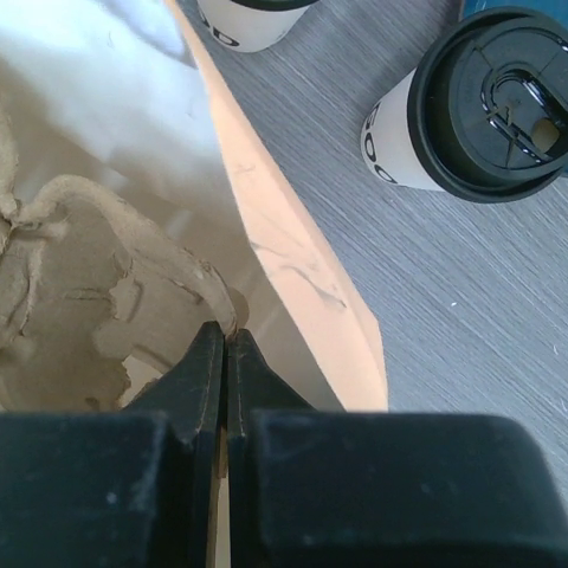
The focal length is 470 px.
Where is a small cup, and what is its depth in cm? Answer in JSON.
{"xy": [494, 115], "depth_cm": 20.7}
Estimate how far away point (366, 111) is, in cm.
32.0
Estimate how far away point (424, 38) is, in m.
0.315
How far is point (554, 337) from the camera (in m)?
0.359
